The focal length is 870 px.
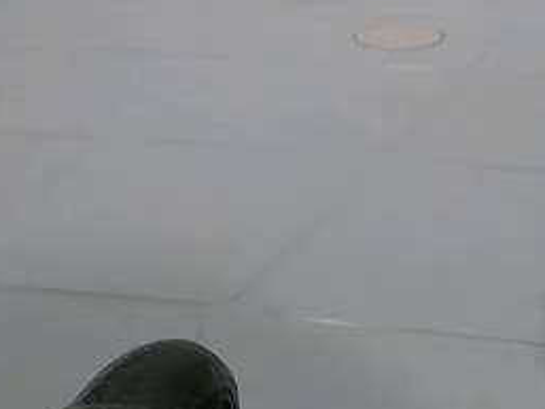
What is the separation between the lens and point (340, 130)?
1.179 ft

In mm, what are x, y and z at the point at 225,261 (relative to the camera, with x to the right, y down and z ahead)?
(-13, 17, 268)

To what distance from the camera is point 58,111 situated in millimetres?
405

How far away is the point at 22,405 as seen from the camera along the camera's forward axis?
213mm

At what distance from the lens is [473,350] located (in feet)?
0.69

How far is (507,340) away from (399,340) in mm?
28

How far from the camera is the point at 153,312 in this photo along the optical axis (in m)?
0.24

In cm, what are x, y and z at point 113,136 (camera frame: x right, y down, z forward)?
(-6.2, -2.6, 37.3)

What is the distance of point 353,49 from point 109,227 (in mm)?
212

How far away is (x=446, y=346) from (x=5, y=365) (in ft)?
0.36

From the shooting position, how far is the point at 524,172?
30.6 cm

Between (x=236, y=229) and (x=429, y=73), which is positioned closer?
(x=236, y=229)

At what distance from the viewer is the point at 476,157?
32.3cm

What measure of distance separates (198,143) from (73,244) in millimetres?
86

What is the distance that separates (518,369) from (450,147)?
14.5cm

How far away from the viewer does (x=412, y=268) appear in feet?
0.83

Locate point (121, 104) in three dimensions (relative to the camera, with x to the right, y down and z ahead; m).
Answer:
(-0.063, -0.042, 0.408)

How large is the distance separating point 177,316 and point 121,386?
15.4cm

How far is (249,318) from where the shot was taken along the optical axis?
237 mm
